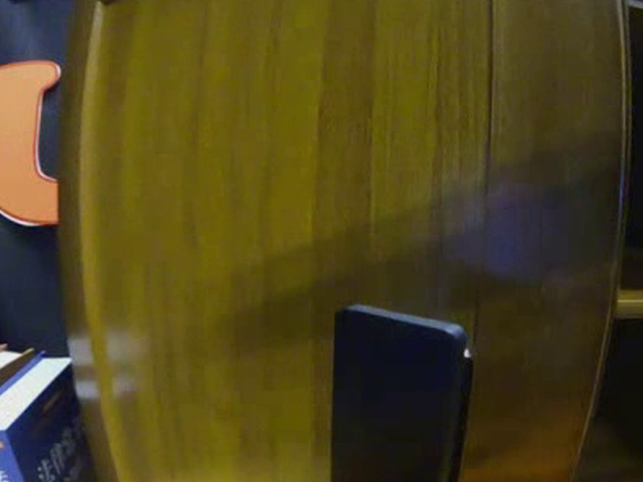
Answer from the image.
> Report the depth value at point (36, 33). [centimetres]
Somewhere near 68.6 centimetres.
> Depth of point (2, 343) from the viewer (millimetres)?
Roughly 731 millimetres from the viewpoint.
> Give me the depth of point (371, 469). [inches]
Its depth is about 4.5 inches.
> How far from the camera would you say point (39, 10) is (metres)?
It's about 0.682 metres away.
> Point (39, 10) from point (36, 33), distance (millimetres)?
Roughly 48 millimetres.
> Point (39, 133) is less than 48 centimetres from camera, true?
no
